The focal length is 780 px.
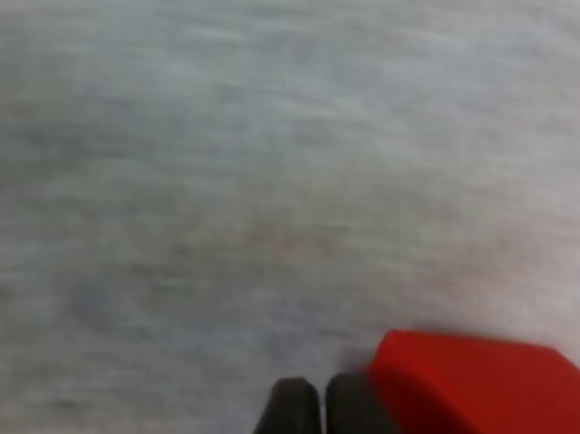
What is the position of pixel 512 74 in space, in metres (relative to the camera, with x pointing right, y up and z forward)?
(0.032, 0.021, 0.113)

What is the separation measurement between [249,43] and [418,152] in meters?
0.030

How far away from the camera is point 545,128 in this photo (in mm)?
119

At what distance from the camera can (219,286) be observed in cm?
11.6

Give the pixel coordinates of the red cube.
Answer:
[516,420]

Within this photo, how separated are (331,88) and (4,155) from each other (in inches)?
1.72

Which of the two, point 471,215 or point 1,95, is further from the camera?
point 471,215

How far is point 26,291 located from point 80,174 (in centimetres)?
1.9

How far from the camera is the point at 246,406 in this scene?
4.97 inches

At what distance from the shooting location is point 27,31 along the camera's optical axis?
0.310 feet

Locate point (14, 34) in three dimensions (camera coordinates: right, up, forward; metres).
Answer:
(-0.033, 0.022, 0.094)

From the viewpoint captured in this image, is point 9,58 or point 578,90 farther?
point 578,90

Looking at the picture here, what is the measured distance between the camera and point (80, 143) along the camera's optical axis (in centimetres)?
10.2

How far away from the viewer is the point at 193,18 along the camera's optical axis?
99mm

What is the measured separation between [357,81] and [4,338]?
6.1 cm

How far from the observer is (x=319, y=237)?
11.7 cm

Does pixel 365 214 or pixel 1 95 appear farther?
pixel 365 214

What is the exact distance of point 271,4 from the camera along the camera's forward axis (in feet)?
0.330
